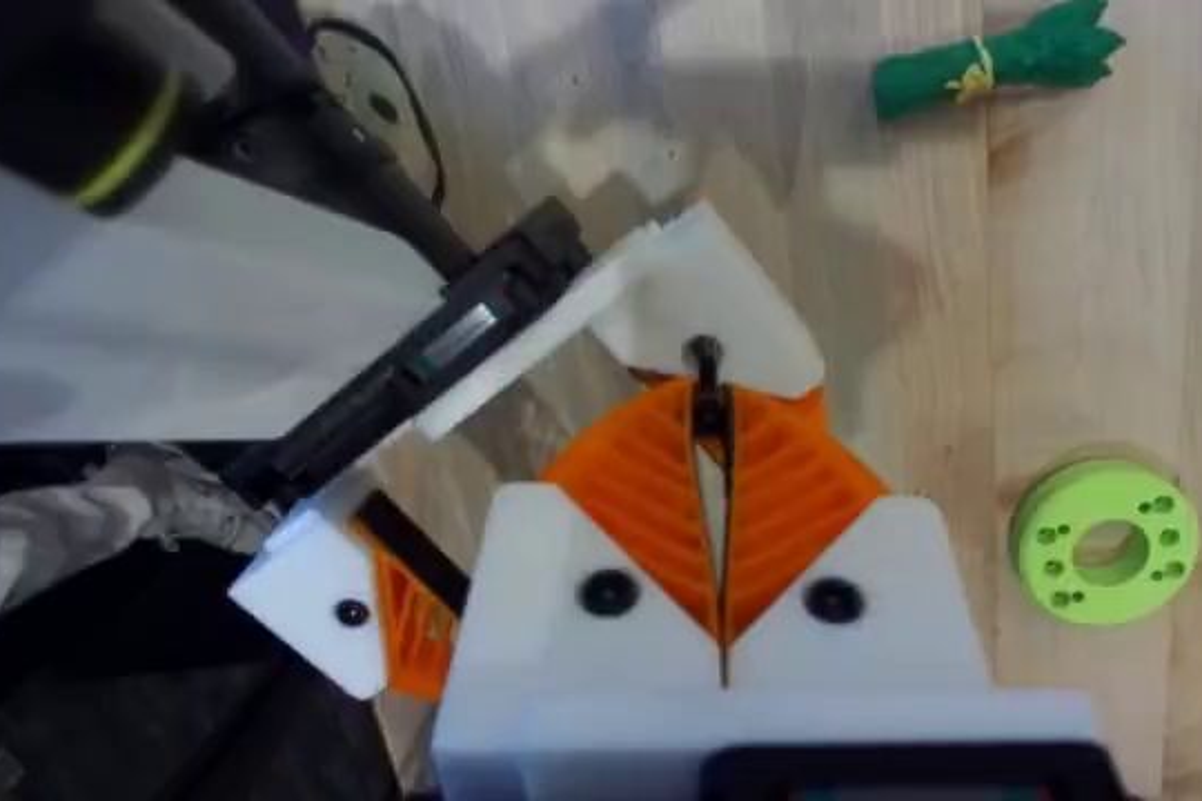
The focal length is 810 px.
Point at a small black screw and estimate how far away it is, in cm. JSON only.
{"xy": [835, 601], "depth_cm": 11.5}
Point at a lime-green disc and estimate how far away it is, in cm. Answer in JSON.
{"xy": [1102, 492], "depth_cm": 39.5}
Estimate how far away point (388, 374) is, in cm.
19.6
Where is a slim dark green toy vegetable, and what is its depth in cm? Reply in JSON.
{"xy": [1051, 54], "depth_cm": 32.9}
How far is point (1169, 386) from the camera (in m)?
0.398
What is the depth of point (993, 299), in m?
0.385
